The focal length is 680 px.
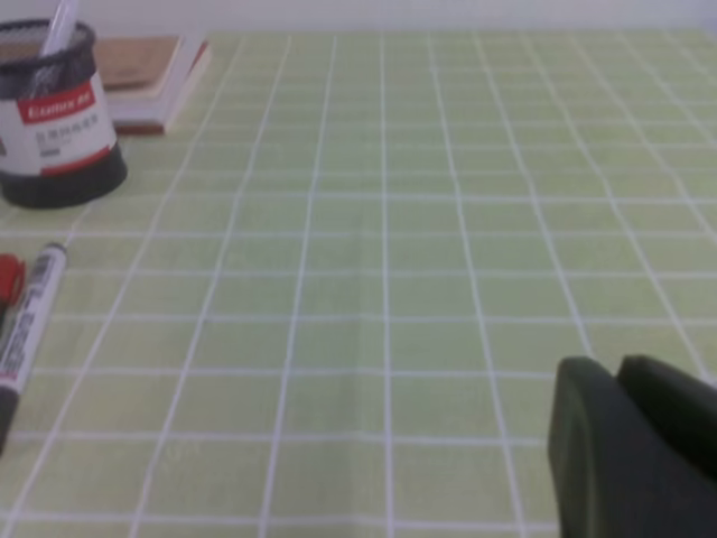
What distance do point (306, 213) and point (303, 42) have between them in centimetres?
34.2

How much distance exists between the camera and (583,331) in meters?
0.340

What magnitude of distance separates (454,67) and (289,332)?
0.397 metres

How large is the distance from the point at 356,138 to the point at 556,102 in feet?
0.588

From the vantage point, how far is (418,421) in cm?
29.3

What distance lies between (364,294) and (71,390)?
0.495ft

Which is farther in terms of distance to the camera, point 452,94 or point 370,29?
point 370,29

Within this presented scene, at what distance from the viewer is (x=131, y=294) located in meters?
0.366

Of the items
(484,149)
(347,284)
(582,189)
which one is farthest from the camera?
(484,149)

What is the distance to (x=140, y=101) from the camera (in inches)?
20.68

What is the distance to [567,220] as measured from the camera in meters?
0.424

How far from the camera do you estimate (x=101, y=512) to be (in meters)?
0.259

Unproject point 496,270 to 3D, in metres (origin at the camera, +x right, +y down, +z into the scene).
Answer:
(0.084, -0.010, 0.381)

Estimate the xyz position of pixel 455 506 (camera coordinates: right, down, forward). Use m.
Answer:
(0.041, 0.083, 0.260)

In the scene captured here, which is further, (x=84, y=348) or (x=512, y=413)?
(x=84, y=348)

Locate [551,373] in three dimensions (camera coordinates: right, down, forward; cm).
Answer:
(9.5, 3.9, 31.6)

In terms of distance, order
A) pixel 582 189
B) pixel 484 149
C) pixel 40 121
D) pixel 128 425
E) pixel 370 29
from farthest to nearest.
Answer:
pixel 370 29
pixel 484 149
pixel 582 189
pixel 40 121
pixel 128 425

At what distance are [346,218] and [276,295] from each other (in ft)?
0.287

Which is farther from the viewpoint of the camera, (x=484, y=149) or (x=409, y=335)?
(x=484, y=149)

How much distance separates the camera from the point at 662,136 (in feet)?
1.697

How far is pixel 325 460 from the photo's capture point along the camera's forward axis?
10.93 inches

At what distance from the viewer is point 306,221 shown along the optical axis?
0.424 meters

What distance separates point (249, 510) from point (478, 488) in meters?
0.089
